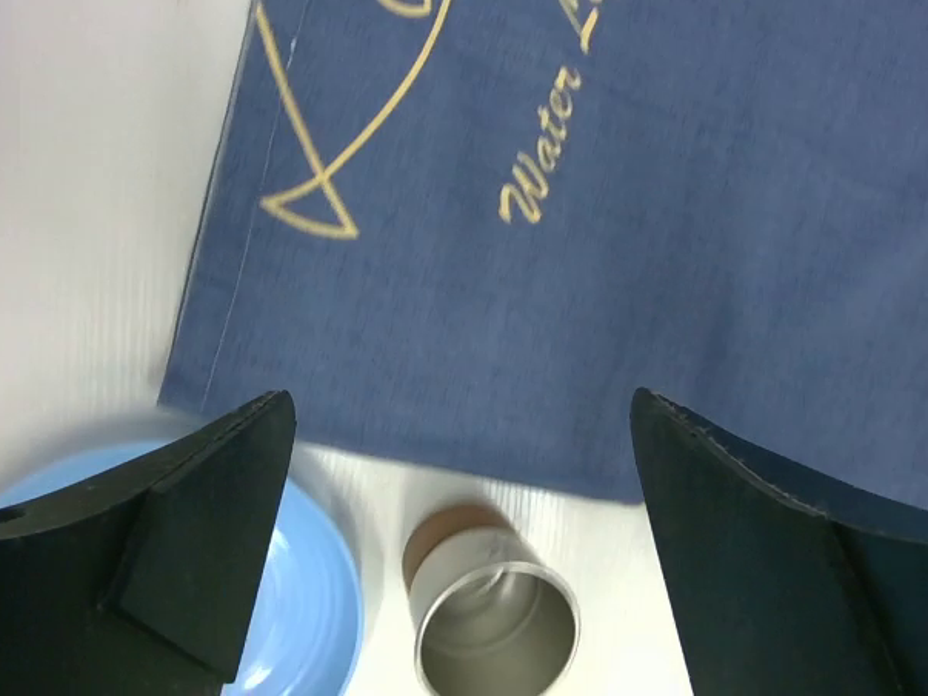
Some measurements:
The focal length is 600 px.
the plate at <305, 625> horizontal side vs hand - Left
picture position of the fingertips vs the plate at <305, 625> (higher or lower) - Higher
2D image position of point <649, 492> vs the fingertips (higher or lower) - Lower
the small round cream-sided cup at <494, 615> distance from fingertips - 0.221 m
